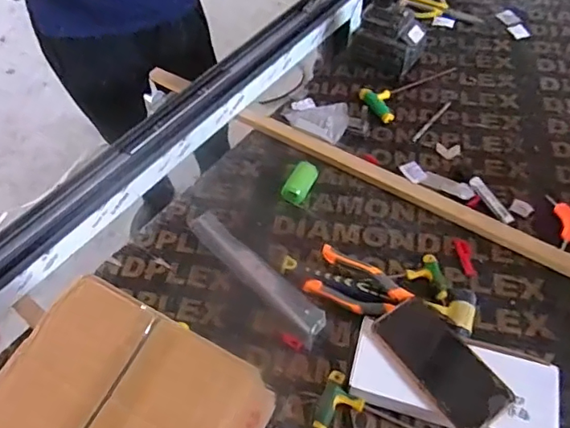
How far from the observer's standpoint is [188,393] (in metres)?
0.47

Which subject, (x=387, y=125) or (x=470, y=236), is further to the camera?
(x=387, y=125)

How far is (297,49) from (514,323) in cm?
59.4

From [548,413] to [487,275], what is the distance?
0.674 feet

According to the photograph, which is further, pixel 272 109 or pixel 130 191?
pixel 272 109

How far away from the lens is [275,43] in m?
0.94

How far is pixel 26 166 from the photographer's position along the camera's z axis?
2044 mm

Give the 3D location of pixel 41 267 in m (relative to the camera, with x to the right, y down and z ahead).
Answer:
(-0.343, 0.075, 0.704)

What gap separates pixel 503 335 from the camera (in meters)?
0.69

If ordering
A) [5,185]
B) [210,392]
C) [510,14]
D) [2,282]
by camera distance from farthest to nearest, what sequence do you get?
[5,185] > [510,14] > [2,282] > [210,392]

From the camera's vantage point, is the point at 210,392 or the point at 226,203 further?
the point at 226,203

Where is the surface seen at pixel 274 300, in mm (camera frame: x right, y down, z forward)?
(-15, 119, 708)

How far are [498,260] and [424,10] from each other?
24.09 inches

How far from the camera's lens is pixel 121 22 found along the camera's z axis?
1056mm

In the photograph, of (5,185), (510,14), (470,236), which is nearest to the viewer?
(470,236)

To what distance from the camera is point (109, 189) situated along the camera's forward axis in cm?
76.3

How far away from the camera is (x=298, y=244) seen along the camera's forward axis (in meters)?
0.77

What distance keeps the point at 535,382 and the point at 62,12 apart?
105.5 centimetres

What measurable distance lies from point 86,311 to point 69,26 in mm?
776

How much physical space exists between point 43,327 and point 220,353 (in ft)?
0.62

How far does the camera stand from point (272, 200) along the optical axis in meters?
0.82

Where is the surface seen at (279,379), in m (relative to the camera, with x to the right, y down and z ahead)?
(-0.008, 0.210, 0.656)

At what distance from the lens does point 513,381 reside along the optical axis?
23.84 inches
